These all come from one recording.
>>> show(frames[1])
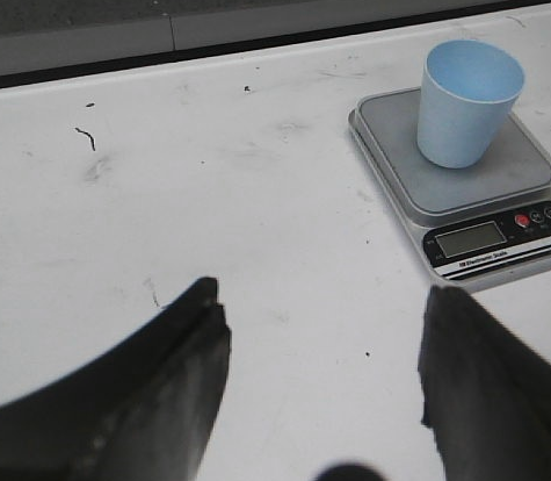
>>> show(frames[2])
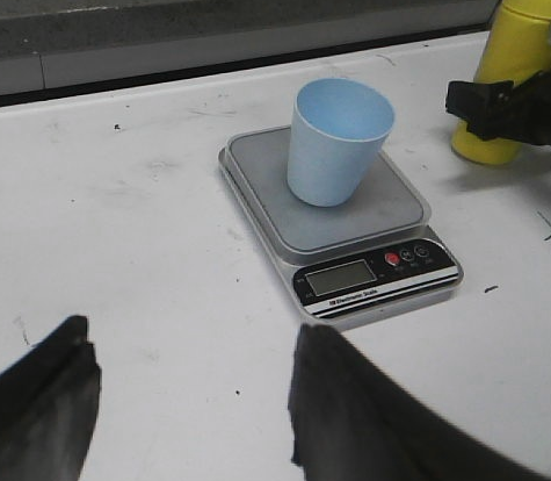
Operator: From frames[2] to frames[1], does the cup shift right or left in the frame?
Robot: right
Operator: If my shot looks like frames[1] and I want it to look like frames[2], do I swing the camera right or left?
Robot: right
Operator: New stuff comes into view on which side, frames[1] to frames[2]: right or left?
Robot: right
